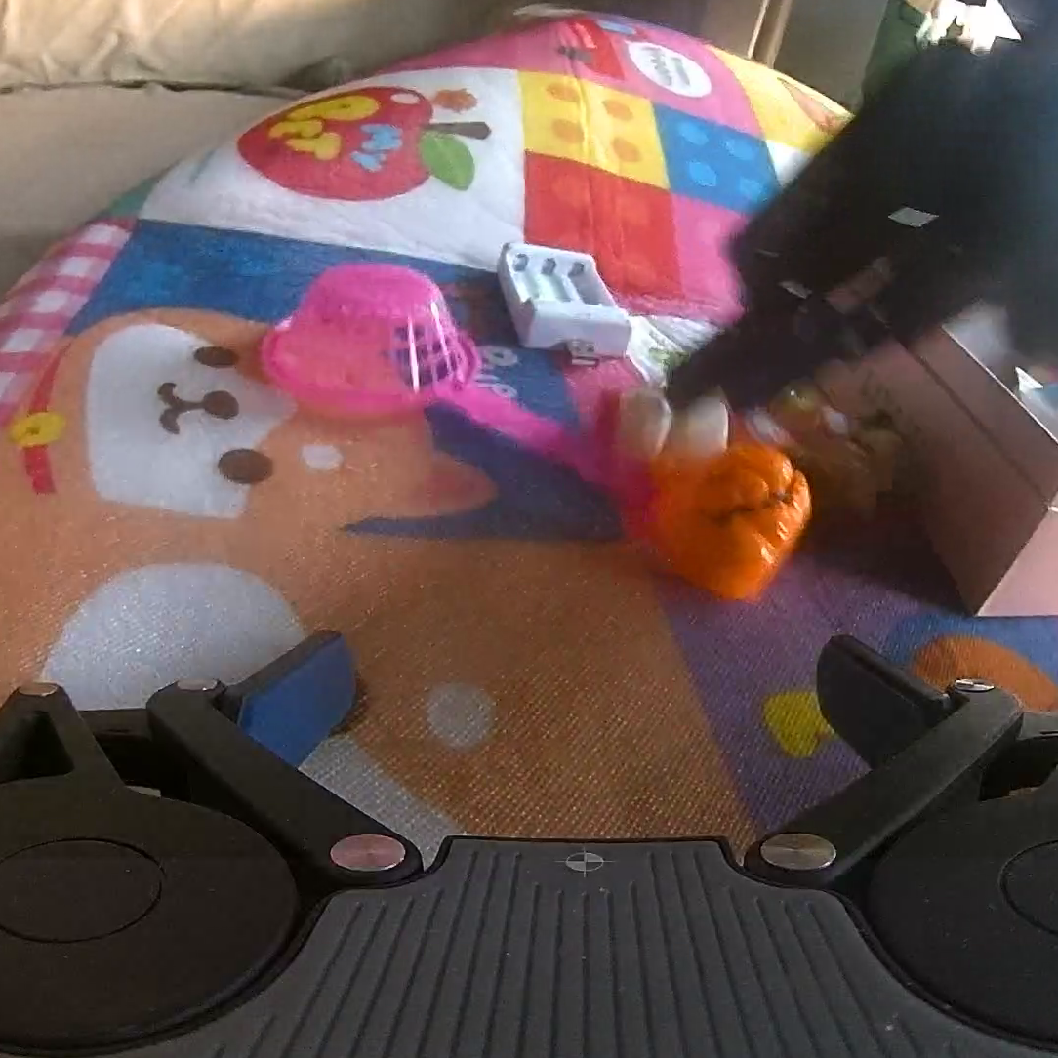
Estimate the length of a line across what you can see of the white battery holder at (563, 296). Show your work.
Actual size ~ 6.0 cm
Opposite edges: (502, 292), (630, 315)
Size in the image = sqrt((630 - 502)**2 + (315 - 292)**2) = 130 px
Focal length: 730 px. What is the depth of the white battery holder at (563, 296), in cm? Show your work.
Distance from the camera = focal length * actual size / size in the image = 730 * 6.0 / 130 = 33.7 cm
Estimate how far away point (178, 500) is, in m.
0.175
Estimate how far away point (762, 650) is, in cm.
19.5
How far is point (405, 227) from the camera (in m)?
0.347
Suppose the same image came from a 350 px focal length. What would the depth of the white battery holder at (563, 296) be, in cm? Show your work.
Distance from the camera = focal length * actual size / size in the image = 350 * 6.0 / 130 = 16.2 cm
